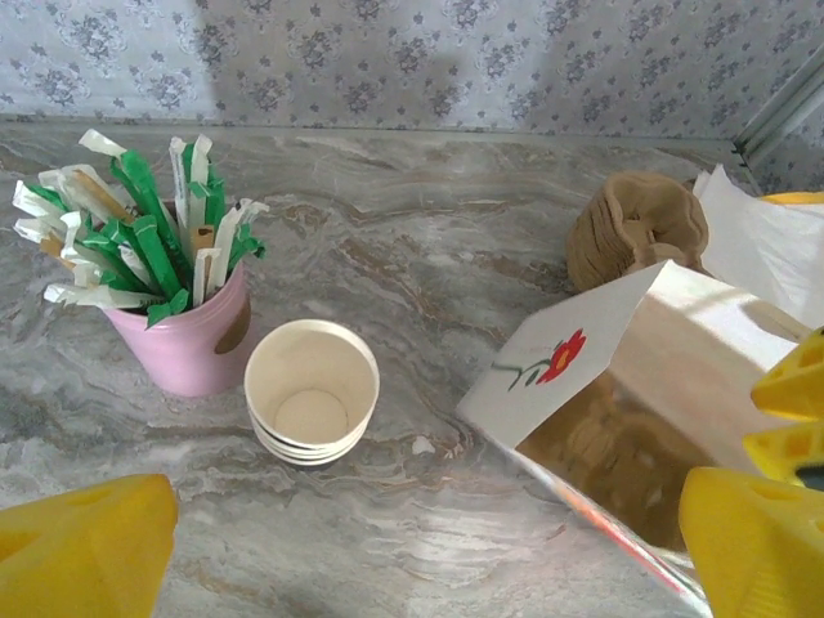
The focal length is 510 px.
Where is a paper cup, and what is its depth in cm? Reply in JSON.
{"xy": [313, 379], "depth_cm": 41.9}
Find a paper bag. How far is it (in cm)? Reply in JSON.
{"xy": [667, 346], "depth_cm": 31.2}
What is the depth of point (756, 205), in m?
0.674
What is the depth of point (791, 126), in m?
0.793
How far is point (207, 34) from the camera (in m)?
0.550
